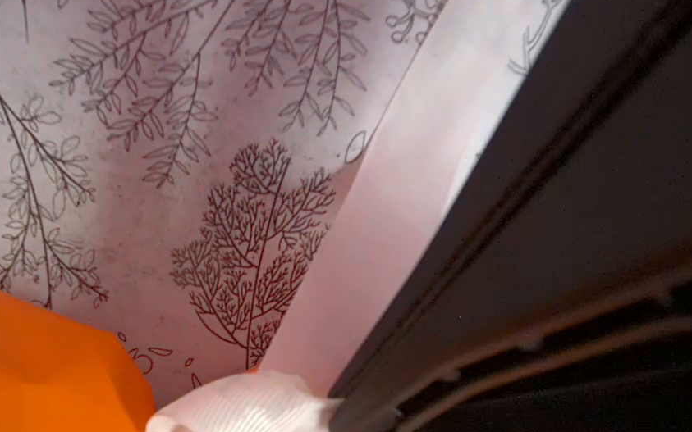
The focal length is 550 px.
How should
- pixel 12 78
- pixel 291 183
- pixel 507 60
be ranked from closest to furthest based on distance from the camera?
pixel 12 78 < pixel 291 183 < pixel 507 60

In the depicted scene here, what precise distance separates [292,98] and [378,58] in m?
0.027

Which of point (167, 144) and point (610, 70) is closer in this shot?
point (610, 70)

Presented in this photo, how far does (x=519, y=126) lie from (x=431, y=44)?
10.4 centimetres

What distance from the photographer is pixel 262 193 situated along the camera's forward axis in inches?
6.26

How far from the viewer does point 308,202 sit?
165 mm

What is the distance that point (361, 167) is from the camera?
17.0cm

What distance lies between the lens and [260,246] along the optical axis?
16.0cm

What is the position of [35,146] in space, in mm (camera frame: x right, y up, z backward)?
(-80, 17, -134)

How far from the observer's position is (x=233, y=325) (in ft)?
0.522

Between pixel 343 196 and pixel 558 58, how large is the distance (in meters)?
0.099

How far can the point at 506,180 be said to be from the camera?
0.075 m

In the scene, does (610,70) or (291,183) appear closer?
(610,70)

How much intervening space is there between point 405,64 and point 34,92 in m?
0.101

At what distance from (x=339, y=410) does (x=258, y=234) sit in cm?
7.2

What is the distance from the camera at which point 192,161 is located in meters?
0.151

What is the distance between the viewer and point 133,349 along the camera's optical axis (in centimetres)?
14.8

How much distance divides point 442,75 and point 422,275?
10.3 centimetres

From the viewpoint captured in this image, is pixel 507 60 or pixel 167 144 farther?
pixel 507 60

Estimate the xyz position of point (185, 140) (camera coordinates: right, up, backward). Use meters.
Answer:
(-0.044, 0.019, -0.149)

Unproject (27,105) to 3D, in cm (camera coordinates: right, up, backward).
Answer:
(-8.0, 2.6, -13.3)

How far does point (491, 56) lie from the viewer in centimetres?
18.3

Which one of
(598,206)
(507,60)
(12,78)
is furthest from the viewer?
(507,60)
